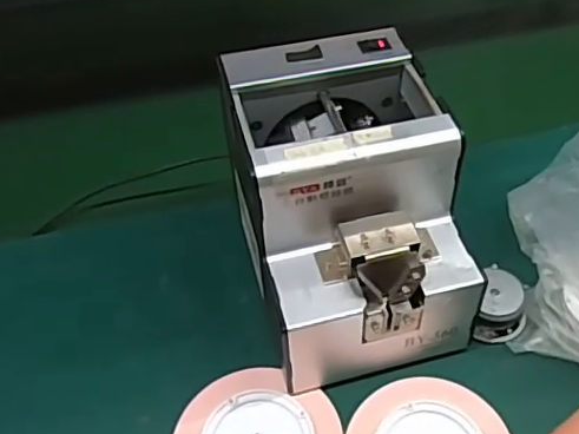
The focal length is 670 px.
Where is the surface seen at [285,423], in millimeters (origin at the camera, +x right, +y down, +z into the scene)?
(-2, 128, 417)

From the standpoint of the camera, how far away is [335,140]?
379 millimetres

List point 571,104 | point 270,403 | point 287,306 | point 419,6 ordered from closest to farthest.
point 287,306 < point 270,403 < point 571,104 < point 419,6

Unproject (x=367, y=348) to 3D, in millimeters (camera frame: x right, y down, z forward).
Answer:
(52, 87, 441)

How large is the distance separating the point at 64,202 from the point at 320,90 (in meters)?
0.251

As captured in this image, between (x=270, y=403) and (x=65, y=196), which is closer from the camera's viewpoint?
(x=270, y=403)

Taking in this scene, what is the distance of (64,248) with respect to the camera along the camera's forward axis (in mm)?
539

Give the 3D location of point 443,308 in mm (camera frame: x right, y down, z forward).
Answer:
(97, 57, 413)

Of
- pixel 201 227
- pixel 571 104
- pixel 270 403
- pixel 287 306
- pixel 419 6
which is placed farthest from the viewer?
pixel 419 6

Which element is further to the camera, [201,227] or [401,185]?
[201,227]

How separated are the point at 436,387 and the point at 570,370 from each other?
91 mm

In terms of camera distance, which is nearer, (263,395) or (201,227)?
(263,395)

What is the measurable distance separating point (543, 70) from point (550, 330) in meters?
0.528

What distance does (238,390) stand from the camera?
0.432 metres

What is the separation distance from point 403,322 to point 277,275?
0.081 meters

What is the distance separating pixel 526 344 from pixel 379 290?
13.0 cm

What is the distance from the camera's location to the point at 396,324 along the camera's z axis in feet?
1.310

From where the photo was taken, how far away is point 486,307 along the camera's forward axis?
441mm

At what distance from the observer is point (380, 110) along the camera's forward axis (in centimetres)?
45.8

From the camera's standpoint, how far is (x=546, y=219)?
45.0 cm

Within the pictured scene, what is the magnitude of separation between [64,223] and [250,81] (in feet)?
0.739

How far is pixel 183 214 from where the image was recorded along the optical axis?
1.826 ft

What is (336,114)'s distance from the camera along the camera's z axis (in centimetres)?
42.1
